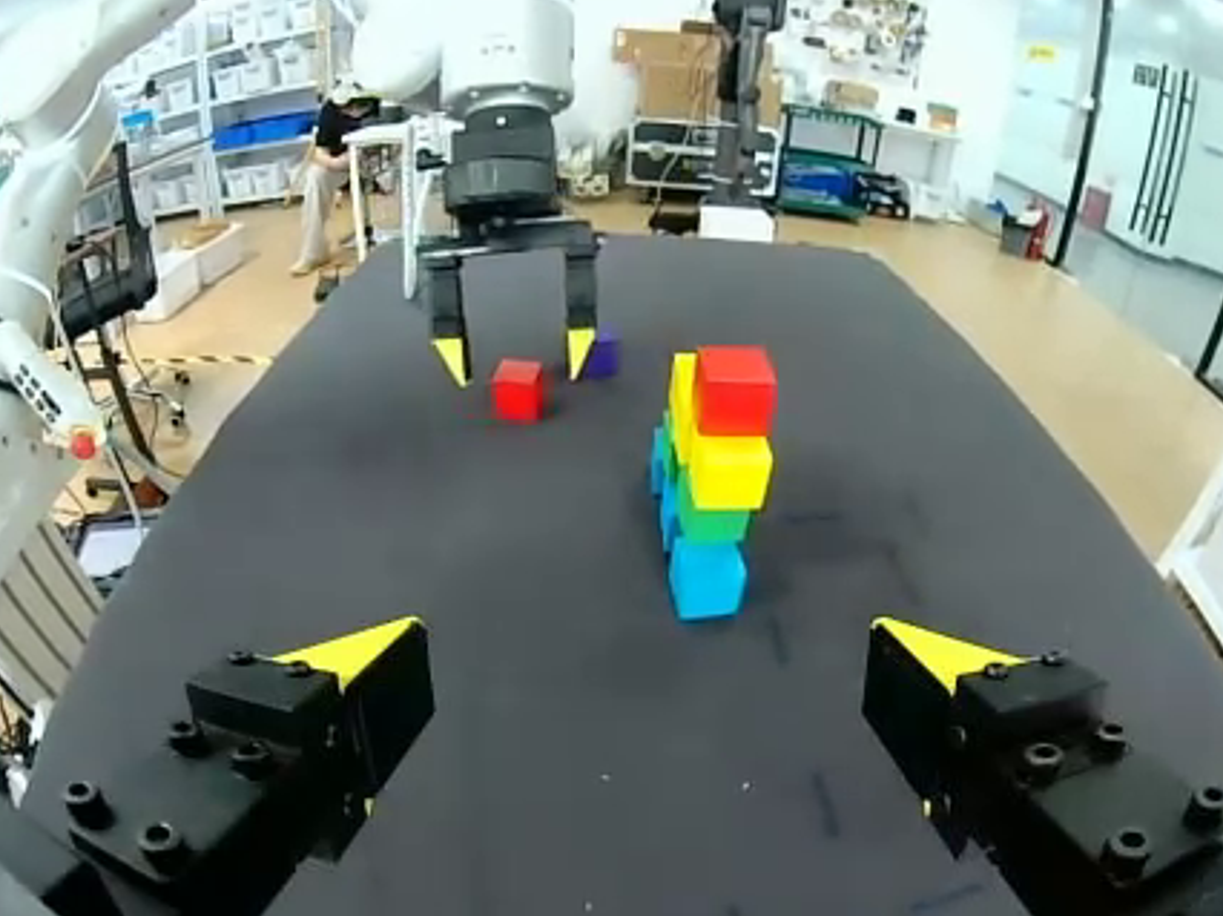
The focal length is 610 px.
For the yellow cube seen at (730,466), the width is 1.4 inches.
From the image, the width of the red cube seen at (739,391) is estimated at 1.3 inches.
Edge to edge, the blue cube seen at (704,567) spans 1.4 inches.
